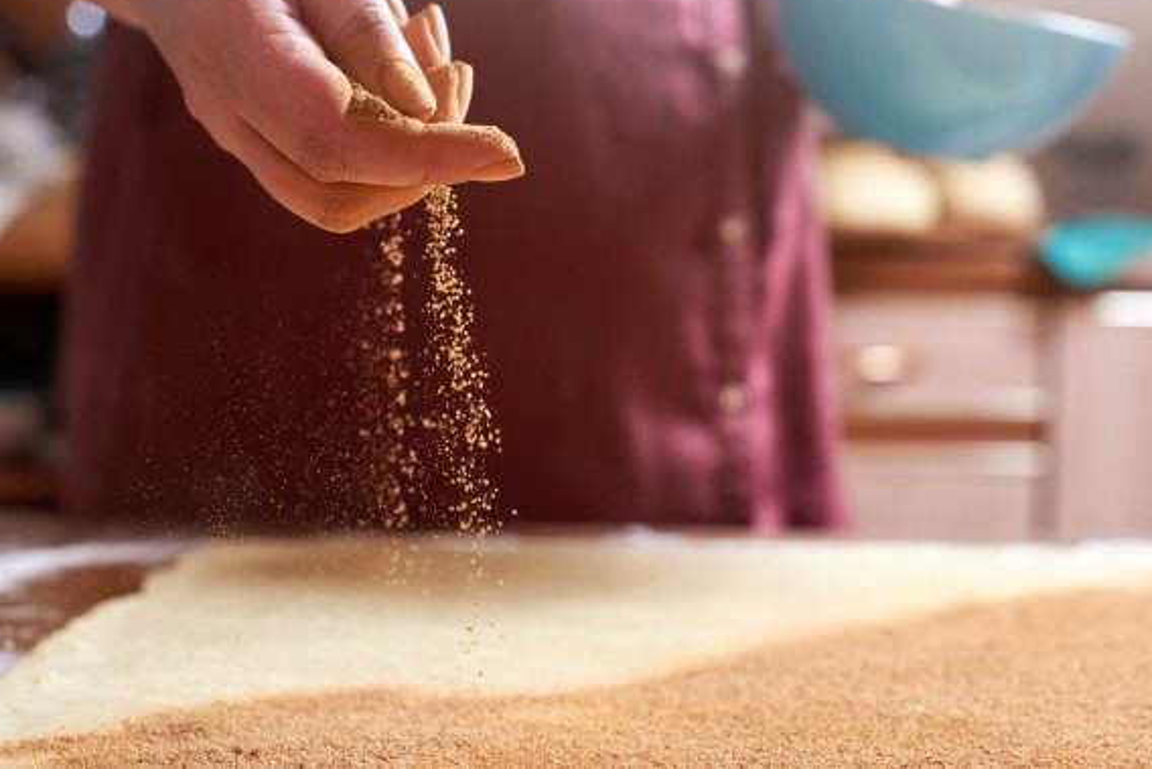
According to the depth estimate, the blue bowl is 1012 millimetres from the camera.
